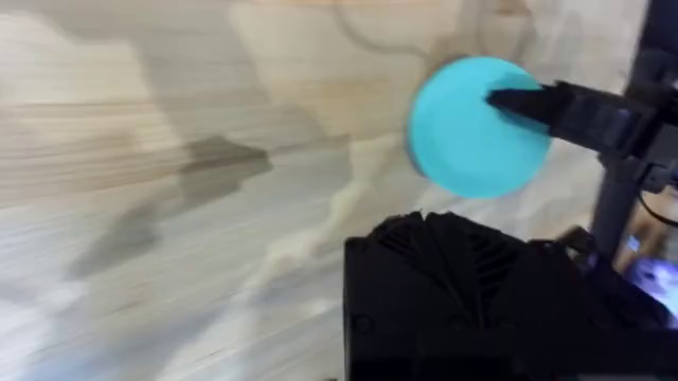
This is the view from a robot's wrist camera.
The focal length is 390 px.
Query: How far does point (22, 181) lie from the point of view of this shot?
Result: 18.2 cm from the camera.
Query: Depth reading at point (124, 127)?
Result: Somewhere near 20.0 cm.
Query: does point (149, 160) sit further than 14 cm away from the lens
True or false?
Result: True
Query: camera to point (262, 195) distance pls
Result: The depth is 26.2 cm.
